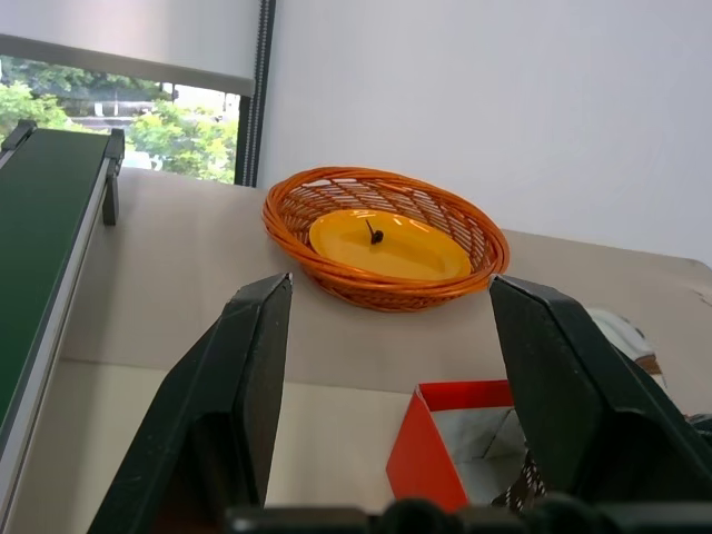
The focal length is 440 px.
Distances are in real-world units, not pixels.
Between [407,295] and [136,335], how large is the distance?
224mm

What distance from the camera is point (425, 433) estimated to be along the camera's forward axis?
0.248 meters

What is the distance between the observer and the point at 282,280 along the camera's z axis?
94 mm

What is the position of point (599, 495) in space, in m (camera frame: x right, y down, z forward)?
(0.038, 0.035, 0.067)

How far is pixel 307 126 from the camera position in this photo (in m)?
0.760

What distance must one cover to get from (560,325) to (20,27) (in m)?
0.871

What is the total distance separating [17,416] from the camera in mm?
198

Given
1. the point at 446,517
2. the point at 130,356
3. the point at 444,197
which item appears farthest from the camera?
the point at 444,197

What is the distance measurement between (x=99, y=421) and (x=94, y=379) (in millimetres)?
37

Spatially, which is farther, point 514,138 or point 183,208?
point 514,138

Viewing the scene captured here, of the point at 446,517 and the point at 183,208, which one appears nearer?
the point at 446,517

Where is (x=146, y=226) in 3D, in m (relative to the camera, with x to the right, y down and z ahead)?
(-0.230, -0.047, 0.482)

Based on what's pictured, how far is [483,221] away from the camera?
518 mm

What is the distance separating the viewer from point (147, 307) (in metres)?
0.375

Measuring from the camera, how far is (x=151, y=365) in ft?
1.058

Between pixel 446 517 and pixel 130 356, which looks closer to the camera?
pixel 446 517

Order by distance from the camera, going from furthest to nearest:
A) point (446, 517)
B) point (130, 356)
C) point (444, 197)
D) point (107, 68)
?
point (107, 68) → point (444, 197) → point (130, 356) → point (446, 517)

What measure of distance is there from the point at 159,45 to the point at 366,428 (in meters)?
0.681

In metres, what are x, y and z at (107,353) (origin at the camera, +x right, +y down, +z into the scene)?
(-0.184, 0.063, 0.324)

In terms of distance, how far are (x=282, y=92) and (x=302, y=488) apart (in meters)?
0.644

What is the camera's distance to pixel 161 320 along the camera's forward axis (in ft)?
1.196

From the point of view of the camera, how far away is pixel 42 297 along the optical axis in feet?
0.873

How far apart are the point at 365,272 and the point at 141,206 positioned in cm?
30.5
